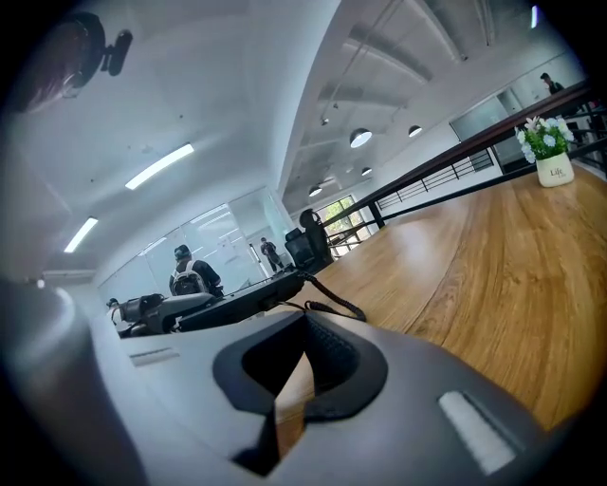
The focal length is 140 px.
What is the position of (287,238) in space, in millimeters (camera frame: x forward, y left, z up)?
(2804, 400, 32)

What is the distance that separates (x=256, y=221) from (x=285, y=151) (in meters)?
1.955

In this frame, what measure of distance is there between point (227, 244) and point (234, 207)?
0.850m

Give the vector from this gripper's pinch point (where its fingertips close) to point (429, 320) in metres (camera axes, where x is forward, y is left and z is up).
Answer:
(0.058, -0.191, -0.069)

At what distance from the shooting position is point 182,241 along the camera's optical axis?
97.56 inches

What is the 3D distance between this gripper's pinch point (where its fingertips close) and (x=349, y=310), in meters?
0.251

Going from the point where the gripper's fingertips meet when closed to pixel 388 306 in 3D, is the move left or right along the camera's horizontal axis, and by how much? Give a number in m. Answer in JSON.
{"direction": "right", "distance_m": 0.166}

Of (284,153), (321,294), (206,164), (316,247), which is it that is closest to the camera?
(321,294)

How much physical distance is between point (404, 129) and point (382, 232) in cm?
582.1

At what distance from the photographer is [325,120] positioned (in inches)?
100.24

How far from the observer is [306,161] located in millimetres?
4860

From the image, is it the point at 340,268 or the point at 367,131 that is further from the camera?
the point at 367,131

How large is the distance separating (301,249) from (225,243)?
159.3 cm

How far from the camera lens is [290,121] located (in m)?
1.429

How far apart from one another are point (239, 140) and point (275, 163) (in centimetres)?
104.0

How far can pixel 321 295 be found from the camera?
1.530ft

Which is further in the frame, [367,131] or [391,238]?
[367,131]

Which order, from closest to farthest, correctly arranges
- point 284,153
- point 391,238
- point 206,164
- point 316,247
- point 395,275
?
point 395,275 → point 391,238 → point 316,247 → point 284,153 → point 206,164

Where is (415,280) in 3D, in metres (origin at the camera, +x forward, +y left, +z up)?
(0.266, -0.234, -0.088)

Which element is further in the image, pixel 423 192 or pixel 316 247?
pixel 423 192

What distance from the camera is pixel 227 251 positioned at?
2750mm

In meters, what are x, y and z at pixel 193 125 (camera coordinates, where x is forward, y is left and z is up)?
(1.655, 1.922, 1.927)

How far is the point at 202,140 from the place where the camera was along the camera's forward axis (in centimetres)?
202.4

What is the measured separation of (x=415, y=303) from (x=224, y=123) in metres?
3.325

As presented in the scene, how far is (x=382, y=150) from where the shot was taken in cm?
507.4

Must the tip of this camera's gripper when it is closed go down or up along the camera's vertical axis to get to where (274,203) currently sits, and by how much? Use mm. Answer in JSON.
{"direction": "up", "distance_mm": 870}

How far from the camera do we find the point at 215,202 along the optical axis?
2717 millimetres
